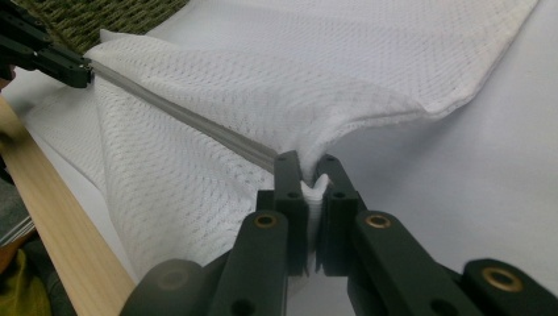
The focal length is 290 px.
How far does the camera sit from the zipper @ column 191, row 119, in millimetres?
188 mm from the camera.

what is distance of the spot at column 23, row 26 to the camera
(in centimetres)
It's 26.7 cm away.

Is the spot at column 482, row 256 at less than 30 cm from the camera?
Yes.

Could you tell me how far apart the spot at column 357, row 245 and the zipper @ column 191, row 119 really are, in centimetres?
Somewhere around 14.9 cm.

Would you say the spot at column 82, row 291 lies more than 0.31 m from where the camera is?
No.

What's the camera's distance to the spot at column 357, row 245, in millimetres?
68 mm or so.

